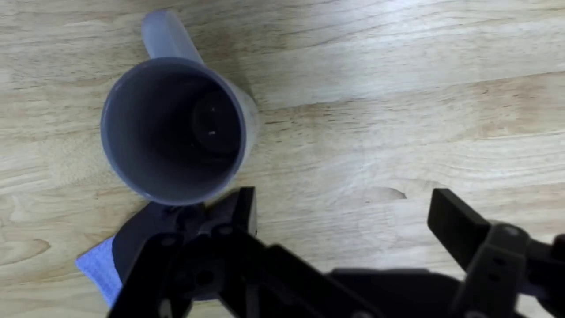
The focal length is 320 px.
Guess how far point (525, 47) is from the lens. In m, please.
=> The depth is 0.283 metres.
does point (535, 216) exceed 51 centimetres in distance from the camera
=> Nope
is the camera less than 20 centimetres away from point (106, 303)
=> Nope
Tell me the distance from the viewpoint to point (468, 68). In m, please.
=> It's 0.289 metres away.
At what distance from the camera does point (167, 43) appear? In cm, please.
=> 22.6 centimetres from the camera.
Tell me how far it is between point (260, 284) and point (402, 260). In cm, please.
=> It's about 27.7 centimetres.
